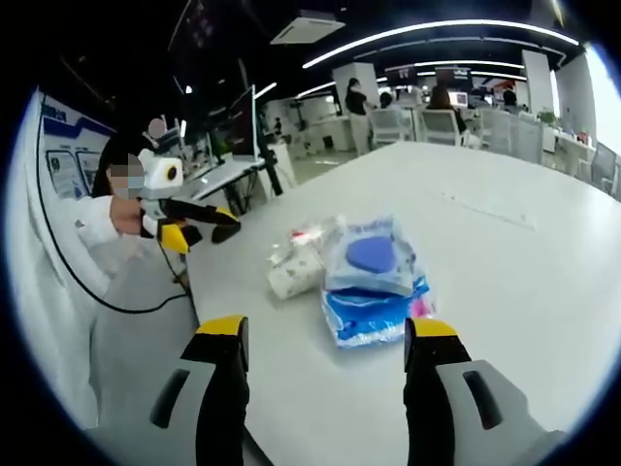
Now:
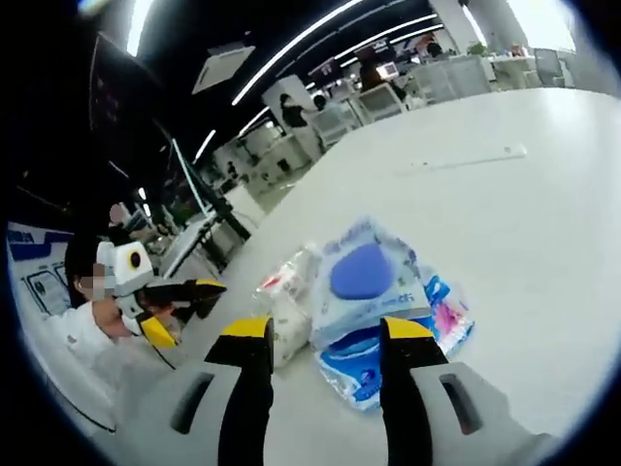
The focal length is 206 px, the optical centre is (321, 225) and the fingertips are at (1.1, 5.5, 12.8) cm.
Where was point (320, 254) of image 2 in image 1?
[344, 230]
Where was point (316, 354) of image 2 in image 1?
[323, 293]
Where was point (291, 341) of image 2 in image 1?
[302, 281]
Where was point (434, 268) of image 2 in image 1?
[424, 271]
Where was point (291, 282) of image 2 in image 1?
[314, 241]
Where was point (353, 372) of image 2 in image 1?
[342, 316]
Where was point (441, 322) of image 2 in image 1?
[414, 309]
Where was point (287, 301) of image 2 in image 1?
[311, 251]
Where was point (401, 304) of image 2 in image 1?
[394, 280]
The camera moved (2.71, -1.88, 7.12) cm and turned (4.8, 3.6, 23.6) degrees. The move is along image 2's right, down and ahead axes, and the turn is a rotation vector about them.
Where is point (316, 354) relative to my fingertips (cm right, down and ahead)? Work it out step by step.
Match in image 1: (323, 293)
Lens distortion: too large to triangulate
Estimated depth ≈ 15.1 cm
Right of the camera ≈ -0.4 cm
Down from the camera ≈ 11.1 cm
From the fingertips = (right, down, depth) − fingertips = (-0.4, 11.1, 15.1) − (1.1, 5.5, 12.8) = (-1.5, 5.6, 2.3) cm
Between the fingers? no
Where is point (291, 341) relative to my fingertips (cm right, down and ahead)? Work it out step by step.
Match in image 1: (302, 281)
Lens distortion: too large to triangulate
Estimated depth ≈ 20.3 cm
Right of the camera ≈ -3.4 cm
Down from the camera ≈ 13.0 cm
From the fingertips = (right, down, depth) − fingertips = (-3.4, 13.0, 20.3) − (1.1, 5.5, 12.8) = (-4.5, 7.5, 7.5) cm
Between the fingers? no
